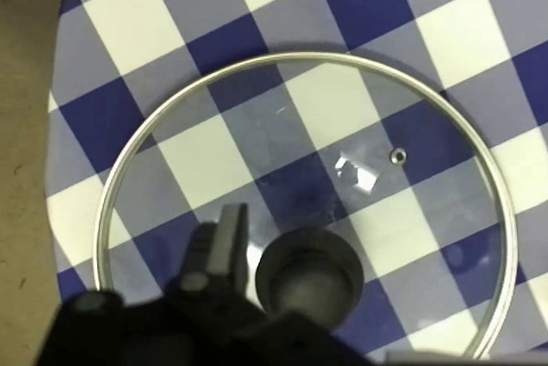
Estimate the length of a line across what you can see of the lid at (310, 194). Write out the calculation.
Physical span ≈ 23.5 cm
Endpoints: (121, 153), (514, 239)
Span in the image = √((514 − 121)² + (239 − 153)²) = 402 px
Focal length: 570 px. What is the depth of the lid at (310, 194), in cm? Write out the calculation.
Depth = focal length × physical span / span in the image = 570 × 23.5 / 402 = 33.3 cm
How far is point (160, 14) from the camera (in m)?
0.32
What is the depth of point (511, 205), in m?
0.34
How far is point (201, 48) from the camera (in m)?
0.32
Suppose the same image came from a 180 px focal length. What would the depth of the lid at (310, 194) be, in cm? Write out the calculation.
Depth = focal length × physical span / span in the image = 180 × 23.5 / 402 = 10.5 cm
